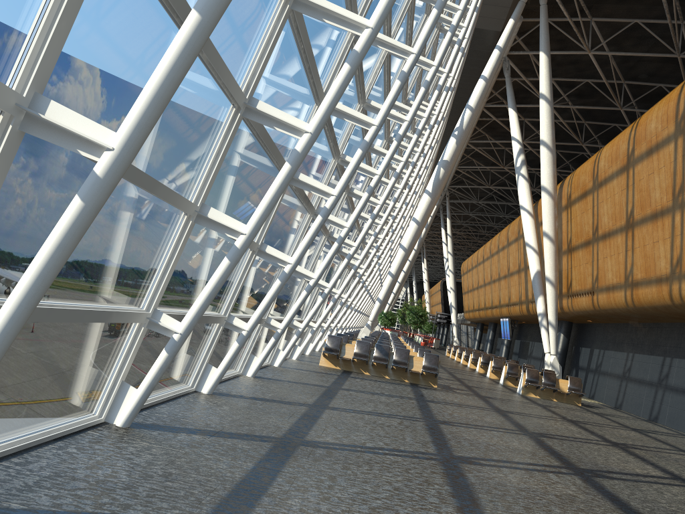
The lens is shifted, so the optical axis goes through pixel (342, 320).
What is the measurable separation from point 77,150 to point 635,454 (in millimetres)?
10108

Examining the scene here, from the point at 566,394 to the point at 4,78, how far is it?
60.9ft

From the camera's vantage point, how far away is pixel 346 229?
10.9 metres

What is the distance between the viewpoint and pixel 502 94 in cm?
3692

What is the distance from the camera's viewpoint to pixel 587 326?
25.1 meters

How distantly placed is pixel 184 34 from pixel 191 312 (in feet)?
10.2

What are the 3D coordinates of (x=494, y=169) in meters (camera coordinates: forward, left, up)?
(53.25, -13.68, 13.66)

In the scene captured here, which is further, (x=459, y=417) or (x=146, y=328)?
(x=459, y=417)

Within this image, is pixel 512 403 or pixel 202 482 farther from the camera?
pixel 512 403

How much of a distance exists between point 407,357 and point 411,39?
25.6 ft

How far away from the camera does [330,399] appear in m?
10.0

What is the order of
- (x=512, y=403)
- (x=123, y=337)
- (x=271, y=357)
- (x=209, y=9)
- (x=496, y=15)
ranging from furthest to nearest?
1. (x=496, y=15)
2. (x=512, y=403)
3. (x=271, y=357)
4. (x=123, y=337)
5. (x=209, y=9)

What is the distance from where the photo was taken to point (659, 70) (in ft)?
106

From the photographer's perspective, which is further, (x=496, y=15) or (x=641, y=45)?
(x=641, y=45)

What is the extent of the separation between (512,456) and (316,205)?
5.76 metres

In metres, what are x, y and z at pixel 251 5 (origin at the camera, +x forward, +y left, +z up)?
(5.01, 0.77, 2.68)

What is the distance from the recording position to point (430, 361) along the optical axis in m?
16.0

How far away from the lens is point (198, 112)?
494 centimetres

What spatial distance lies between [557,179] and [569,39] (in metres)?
27.7

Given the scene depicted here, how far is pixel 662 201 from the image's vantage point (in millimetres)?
14305

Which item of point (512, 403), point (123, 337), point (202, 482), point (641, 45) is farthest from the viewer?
point (641, 45)

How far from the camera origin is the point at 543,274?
83.3 feet

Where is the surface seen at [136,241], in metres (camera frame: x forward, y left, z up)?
(4.90, 1.71, 0.66)
